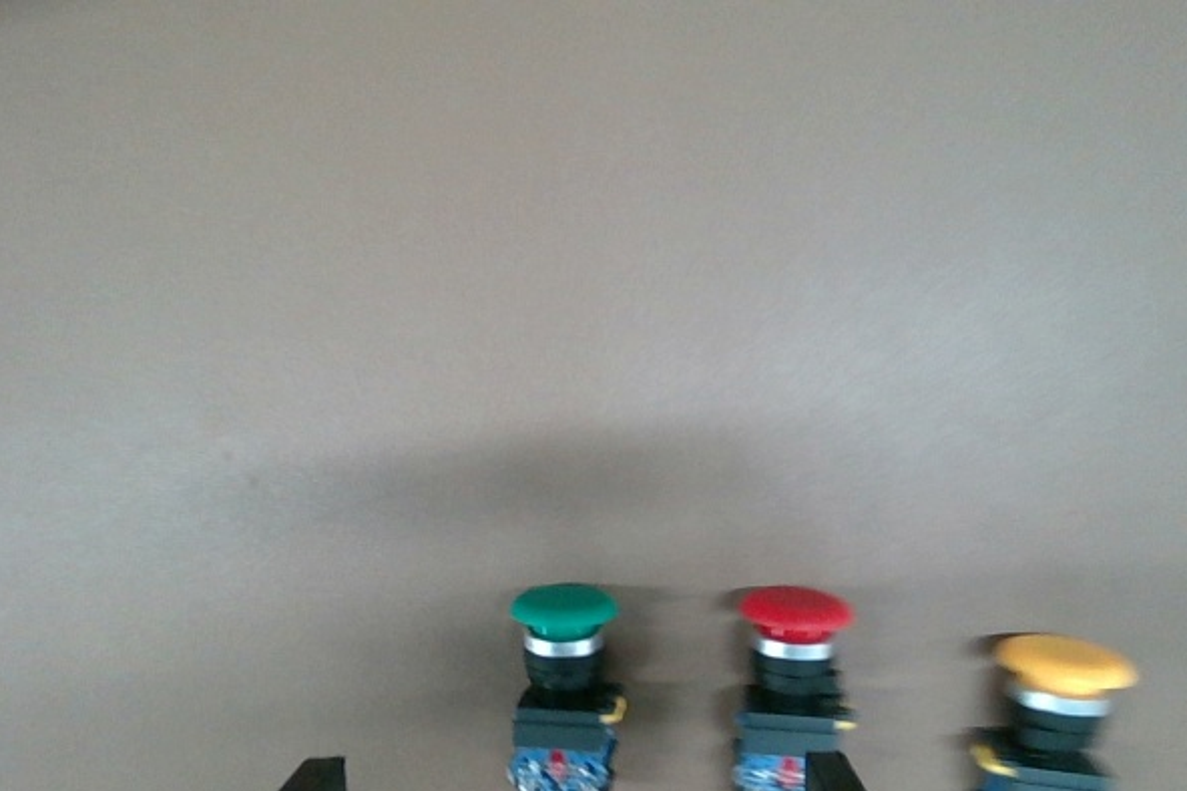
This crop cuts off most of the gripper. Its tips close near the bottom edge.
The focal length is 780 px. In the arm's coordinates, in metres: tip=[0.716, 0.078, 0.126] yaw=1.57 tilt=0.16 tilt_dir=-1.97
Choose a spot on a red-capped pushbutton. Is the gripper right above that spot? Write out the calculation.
Red-capped pushbutton: pixel (790, 613)
Where the gripper would land: (648, 624)
Offset right in the image ~ 0.051 m
Offset up in the image ~ 0.011 m
Image right, in the arm's axes = (cos(yaw), sin(yaw)) = (cos(1.57), sin(1.57)) = (0.001, 1.000)
Image up, in the arm's axes = (-sin(yaw), cos(yaw)) = (-1.000, 0.001)
Move = offset right * image right + offset up * image up = 0.051 * (0.001, 1.000) + 0.011 * (-1.000, 0.001) = (-0.011, 0.051) m
Goal = tip + move = (0.716, 0.078) + (-0.011, 0.051) = (0.705, 0.129) m
Length of the move = sqrt((-0.011)**2 + 0.051**2) = 0.052 m
Lined up (within 0.02 m)? 0.052 >= 0.02, so no
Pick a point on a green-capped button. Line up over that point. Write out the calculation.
Green-capped button: pixel (567, 611)
Where the gripper would land: (648, 624)
Offset right in the image ~ -0.025 m
Offset up in the image ~ 0.011 m
Image right, in the arm's axes = (cos(yaw), sin(yaw)) = (cos(1.57), sin(1.57)) = (0.001, 1.000)
Image up, in the arm's axes = (-sin(yaw), cos(yaw)) = (-1.000, 0.001)
Move = offset right * image right + offset up * image up = -0.025 * (0.001, 1.000) + 0.011 * (-1.000, 0.001) = (-0.011, -0.025) m
Goal = tip + move = (0.716, 0.078) + (-0.011, -0.025) = (0.705, 0.053) m
Length of the move = sqrt((-0.011)**2 + (-0.025)**2) = 0.027 m
Lined up to begin with (within 0.02 m)? 0.027 >= 0.02, so no
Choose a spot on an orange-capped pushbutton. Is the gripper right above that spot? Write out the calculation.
Orange-capped pushbutton: pixel (1067, 667)
Where the gripper would land: (648, 624)
Offset right in the image ~ 0.140 m
Offset up in the image ~ -0.007 m
Image right, in the arm's axes = (cos(yaw), sin(yaw)) = (cos(1.57), sin(1.57)) = (0.001, 1.000)
Image up, in the arm's axes = (-sin(yaw), cos(yaw)) = (-1.000, 0.001)
Move = offset right * image right + offset up * image up = 0.140 * (0.001, 1.000) + (-0.007) * (-1.000, 0.001) = (0.007, 0.140) m
Goal = tip + move = (0.716, 0.078) + (0.007, 0.140) = (0.723, 0.218) m
Length of the move = sqrt(0.007**2 + 0.140**2) = 0.140 m
Lined up (within 0.02 m)? 0.140 >= 0.02, so no
